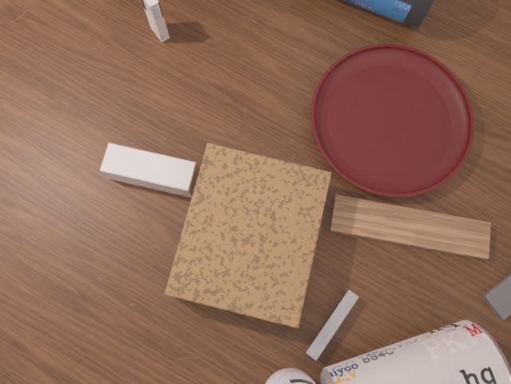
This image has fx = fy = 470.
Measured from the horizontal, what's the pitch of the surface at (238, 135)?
0°

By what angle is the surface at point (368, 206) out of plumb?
90°

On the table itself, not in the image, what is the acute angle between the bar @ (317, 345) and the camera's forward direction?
34°

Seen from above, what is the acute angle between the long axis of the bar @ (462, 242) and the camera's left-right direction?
10°

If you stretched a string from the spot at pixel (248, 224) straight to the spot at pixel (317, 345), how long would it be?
110 millimetres

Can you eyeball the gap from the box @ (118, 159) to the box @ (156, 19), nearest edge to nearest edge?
114 millimetres

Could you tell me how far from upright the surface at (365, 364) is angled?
27°

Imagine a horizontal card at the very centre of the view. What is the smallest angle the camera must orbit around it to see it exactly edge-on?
76°

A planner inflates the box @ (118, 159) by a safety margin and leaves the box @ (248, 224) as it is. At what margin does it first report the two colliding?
6 millimetres

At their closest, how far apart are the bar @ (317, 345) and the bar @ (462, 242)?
46 millimetres

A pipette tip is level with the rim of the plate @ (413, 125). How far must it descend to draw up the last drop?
10 millimetres

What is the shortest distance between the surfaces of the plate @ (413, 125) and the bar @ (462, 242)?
6 millimetres

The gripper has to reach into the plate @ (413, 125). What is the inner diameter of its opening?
140 millimetres

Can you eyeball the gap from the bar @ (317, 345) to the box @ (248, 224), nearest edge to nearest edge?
18 millimetres

